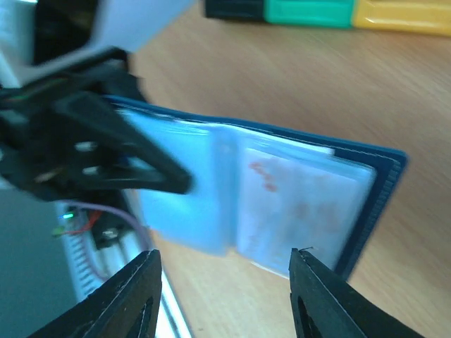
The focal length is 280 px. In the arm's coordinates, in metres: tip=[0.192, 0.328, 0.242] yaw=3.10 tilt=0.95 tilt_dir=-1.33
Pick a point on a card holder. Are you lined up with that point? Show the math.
Card holder: at (276, 189)
Where the gripper would land, going straight down: (305, 286)
Offset right in the image ≈ 0.013 m (measured in the arm's xy plane; from this camera angle, the point appears left of the landing spot)
Offset up in the image ≈ 0.040 m
Image right, in the arm's axes = (cos(yaw), sin(yaw)) = (cos(3.10), sin(3.10)) = (-0.999, 0.042)
Image up, in the arm's axes = (-sin(yaw), cos(yaw)) = (-0.042, -0.999)
Move = offset right × image right + offset up × image up = 0.013 × (-0.999, 0.042) + 0.040 × (-0.042, -0.999) = (-0.015, -0.039) m
New position = tip + move = (0.192, 0.328) + (-0.015, -0.039) = (0.177, 0.289) m
Distance to move = √((-0.015)² + (-0.039)²) = 0.042 m
Lined up (within 0.02 m)? 0.042 ≥ 0.02, so no
